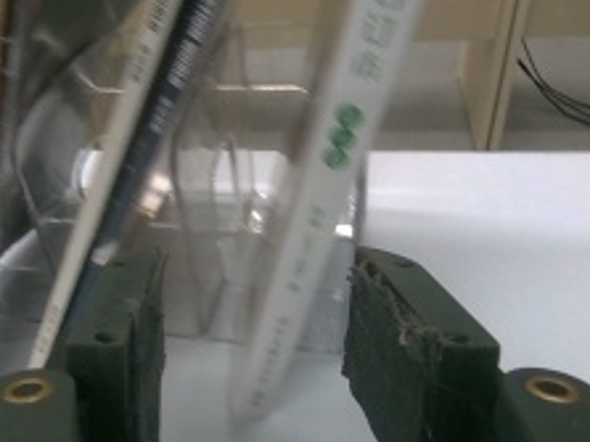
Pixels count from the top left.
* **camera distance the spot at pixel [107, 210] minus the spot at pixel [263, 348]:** -0.04 meters
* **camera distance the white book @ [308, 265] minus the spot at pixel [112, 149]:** 0.03 meters
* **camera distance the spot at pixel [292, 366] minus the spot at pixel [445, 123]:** -1.57 meters
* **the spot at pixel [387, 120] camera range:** 1.90 meters
